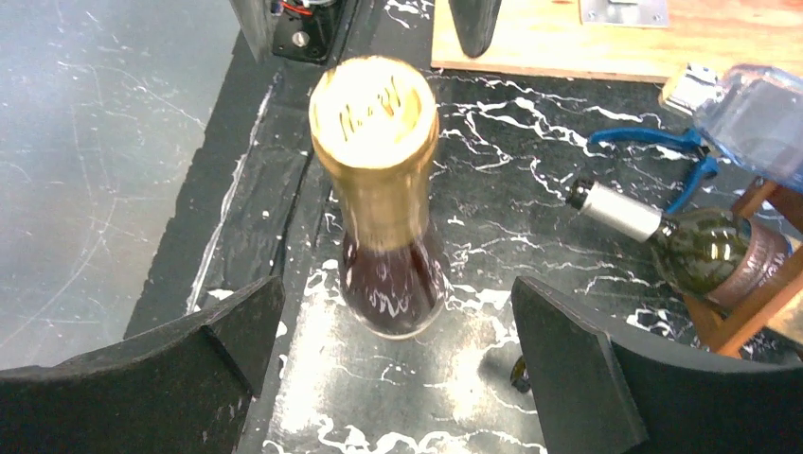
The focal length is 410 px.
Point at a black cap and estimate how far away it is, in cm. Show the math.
Position in the image: (583, 183)
Opposite edges: (572, 206), (586, 178)
Size in pixels = √((586 - 572)² + (206 - 178)²) = 31 px
Physical size ≈ 2.5 cm
Depth = focal length · physical size / size in pixels = 410 · 2.5 / 31 = 33.1 cm
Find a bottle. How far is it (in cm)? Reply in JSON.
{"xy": [372, 99], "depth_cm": 8.7}
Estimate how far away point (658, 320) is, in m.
0.389
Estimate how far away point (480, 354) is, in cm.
38.1
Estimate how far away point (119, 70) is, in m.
0.474
